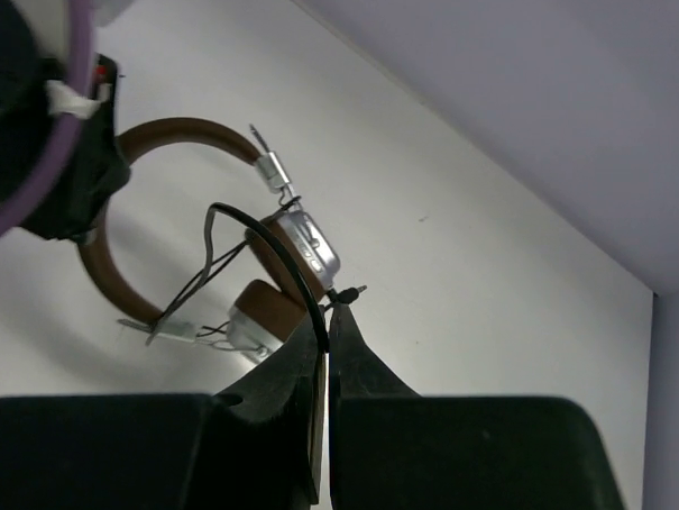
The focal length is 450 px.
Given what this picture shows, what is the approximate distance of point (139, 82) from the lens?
1.622ft

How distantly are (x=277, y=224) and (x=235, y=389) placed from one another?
0.780 feet

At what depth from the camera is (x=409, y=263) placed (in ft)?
1.826

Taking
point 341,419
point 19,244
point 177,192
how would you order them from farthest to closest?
point 177,192, point 19,244, point 341,419

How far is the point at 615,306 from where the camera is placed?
0.695m

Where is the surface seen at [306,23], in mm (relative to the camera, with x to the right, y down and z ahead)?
(-47, -337, 644)

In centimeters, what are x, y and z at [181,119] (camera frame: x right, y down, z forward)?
(-11.0, -9.4, 30.8)

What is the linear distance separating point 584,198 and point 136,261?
0.655 meters

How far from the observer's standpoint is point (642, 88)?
1.797 ft

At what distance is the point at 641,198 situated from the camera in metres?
0.657

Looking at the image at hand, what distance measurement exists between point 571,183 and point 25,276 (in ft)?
2.365

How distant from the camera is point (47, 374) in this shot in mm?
361

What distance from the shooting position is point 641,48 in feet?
1.696

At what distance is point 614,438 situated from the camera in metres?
0.589

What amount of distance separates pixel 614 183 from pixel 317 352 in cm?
71.0

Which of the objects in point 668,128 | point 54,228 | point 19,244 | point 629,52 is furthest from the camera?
point 668,128

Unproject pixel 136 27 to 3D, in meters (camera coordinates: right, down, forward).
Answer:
(-0.238, -0.266, 0.519)

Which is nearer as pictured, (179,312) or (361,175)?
(179,312)

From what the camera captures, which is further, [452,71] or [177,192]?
[452,71]

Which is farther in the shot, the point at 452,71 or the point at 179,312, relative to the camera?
the point at 452,71

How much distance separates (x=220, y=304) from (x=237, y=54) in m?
0.331

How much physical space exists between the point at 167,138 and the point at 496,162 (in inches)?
21.51

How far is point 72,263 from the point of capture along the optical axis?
40.0 centimetres
